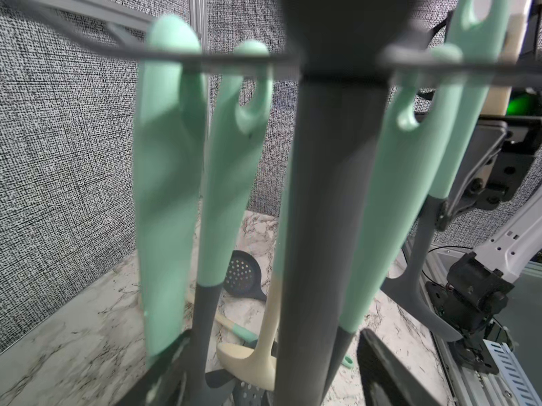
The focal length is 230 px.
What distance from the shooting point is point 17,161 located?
0.358 meters

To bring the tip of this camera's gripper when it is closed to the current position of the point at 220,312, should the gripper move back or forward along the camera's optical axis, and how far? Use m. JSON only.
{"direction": "forward", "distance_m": 0.341}

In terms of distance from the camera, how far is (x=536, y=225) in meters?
0.365

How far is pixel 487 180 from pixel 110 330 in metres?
0.537

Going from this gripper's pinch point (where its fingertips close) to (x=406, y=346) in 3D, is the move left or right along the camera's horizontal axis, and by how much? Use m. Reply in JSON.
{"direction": "right", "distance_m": 0.251}

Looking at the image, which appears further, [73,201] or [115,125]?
[115,125]

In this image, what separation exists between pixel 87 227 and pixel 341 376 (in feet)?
1.831

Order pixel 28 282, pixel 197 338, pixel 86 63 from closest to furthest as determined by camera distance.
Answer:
pixel 197 338 < pixel 28 282 < pixel 86 63

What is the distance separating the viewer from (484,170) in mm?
170

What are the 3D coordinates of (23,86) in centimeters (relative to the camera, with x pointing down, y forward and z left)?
(-16.4, 34.9, 37.2)

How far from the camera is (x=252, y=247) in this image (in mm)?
600

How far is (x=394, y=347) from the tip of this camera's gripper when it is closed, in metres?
0.437

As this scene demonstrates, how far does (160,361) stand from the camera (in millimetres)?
71

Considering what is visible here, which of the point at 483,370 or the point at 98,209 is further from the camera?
the point at 98,209

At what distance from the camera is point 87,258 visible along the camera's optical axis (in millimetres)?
491

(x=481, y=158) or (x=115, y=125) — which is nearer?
(x=481, y=158)

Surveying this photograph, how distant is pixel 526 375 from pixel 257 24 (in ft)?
3.016

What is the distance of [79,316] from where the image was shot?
397 millimetres

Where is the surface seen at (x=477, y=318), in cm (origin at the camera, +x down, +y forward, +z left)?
(20.5, 42.2, -39.3)

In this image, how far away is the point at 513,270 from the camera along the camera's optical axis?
14.91 inches

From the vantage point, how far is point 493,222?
68.0 cm

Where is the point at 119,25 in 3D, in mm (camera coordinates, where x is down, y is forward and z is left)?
(-331, 461, 302)

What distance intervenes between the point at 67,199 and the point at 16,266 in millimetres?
124

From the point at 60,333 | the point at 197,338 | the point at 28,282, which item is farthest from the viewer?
the point at 28,282

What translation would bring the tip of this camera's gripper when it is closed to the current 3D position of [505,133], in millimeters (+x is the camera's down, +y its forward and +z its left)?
(-98, 62, -162)

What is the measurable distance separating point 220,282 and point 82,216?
0.521 m

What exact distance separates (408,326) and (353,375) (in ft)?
0.551
